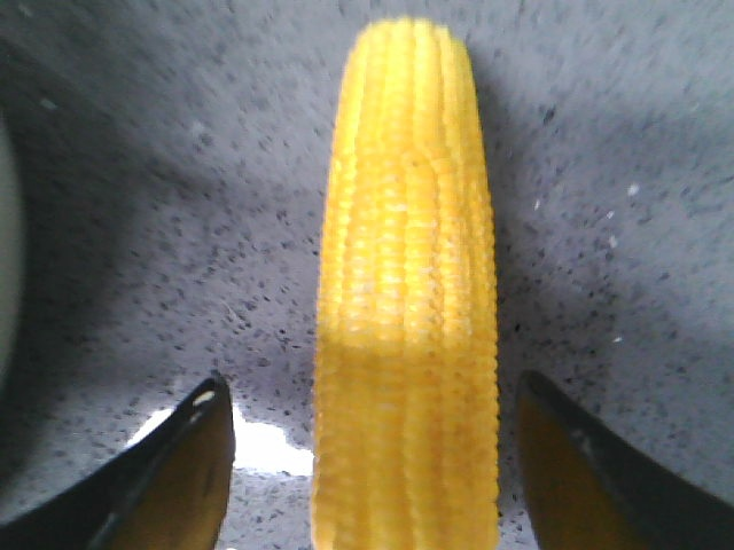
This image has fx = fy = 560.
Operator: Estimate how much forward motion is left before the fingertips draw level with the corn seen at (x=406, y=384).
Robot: 17 millimetres
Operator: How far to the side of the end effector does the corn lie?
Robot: Right by 8 millimetres
